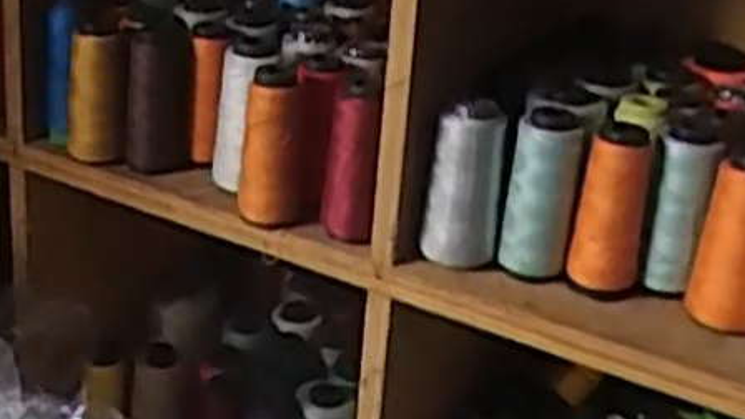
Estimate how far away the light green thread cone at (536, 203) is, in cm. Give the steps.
Edges: (557, 106), (528, 280)
Physical span ≈ 11.7 cm
Span in pixels = √((557 − 528)² + (280 − 106)²) = 176 px
Focal length ≈ 1120 px
Distance from the camera = focal length × physical span ÷ span in pixels = 1120 × 11.7 ÷ 176 = 74.5 cm
